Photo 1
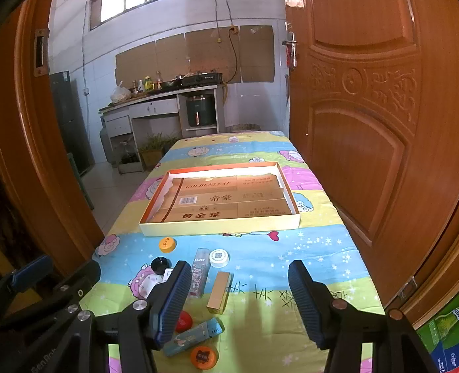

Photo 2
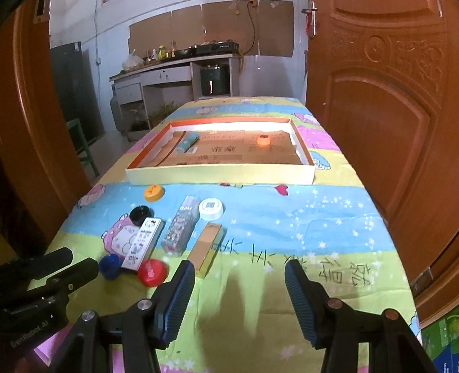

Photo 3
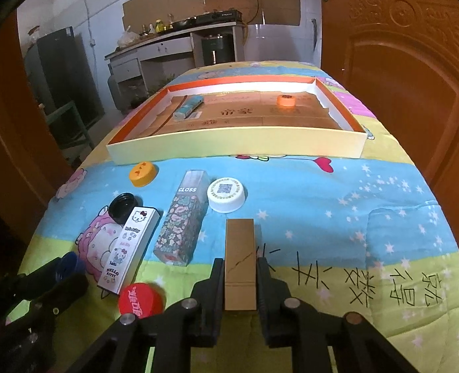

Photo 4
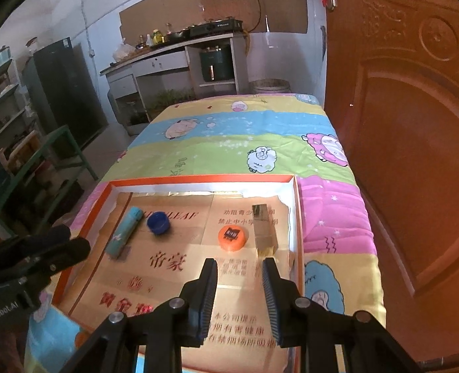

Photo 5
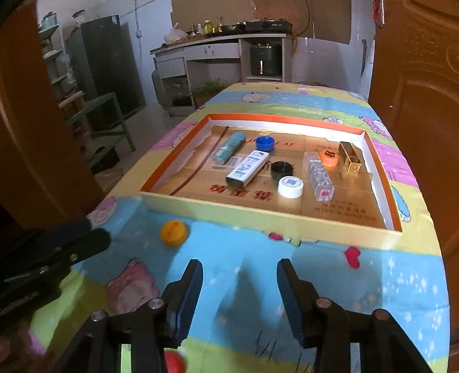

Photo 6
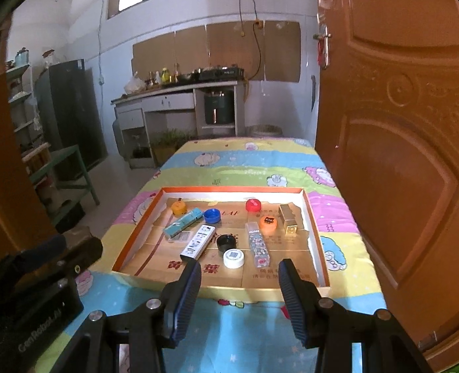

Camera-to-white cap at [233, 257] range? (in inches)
10.6 inches
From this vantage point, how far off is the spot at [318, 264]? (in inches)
9.8 inches
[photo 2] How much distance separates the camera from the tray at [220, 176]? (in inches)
11.7 inches
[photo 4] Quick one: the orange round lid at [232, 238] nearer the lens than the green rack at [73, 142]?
yes
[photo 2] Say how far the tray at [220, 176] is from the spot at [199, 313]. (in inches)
7.6 inches
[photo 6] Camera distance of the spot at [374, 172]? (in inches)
19.7 inches
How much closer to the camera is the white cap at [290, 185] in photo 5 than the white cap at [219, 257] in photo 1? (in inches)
2.9 inches
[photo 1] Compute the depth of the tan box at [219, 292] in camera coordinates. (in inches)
9.5 inches
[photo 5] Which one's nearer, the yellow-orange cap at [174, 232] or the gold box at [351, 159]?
the yellow-orange cap
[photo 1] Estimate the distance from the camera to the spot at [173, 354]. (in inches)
6.8 inches
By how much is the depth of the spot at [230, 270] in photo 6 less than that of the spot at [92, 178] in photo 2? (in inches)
47.4 inches
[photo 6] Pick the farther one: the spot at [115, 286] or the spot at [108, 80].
the spot at [108, 80]
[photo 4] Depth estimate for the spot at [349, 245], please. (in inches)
7.8 inches
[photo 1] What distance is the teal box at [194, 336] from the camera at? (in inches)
7.5 inches
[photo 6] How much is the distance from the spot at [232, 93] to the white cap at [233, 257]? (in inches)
63.0 inches
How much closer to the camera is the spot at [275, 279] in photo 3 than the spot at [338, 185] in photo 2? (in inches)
7.8 inches
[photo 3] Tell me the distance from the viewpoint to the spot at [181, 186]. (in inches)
6.4 inches
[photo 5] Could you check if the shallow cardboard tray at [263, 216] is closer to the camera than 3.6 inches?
no
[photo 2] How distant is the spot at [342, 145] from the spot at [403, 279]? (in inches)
25.3 inches
